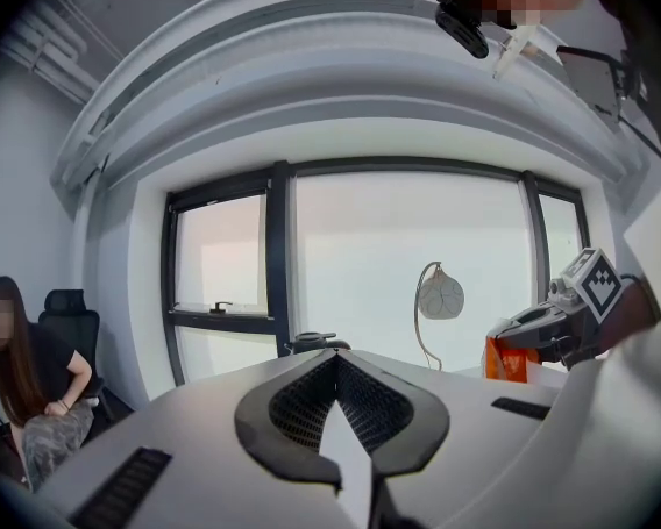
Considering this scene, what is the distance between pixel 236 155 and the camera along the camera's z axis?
0.776 m

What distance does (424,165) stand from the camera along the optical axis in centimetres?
85.9

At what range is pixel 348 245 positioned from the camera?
938 mm

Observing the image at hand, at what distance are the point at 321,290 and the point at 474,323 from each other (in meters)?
0.924

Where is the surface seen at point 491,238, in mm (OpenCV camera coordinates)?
(987, -156, 844)

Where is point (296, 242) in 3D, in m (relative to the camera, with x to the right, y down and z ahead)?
(-0.191, -0.123, 0.965)

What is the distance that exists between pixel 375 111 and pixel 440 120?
0.299 meters

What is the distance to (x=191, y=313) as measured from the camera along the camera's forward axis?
965 millimetres

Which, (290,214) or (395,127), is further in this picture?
(290,214)

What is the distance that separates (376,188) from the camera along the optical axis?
0.935 m

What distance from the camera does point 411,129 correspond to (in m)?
0.645

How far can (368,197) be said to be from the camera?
93.8 centimetres

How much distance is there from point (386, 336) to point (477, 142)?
3.828 feet

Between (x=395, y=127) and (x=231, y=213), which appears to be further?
(x=231, y=213)

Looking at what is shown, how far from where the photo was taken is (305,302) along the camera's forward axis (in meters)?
0.953

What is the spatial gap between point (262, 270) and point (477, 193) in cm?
139.7
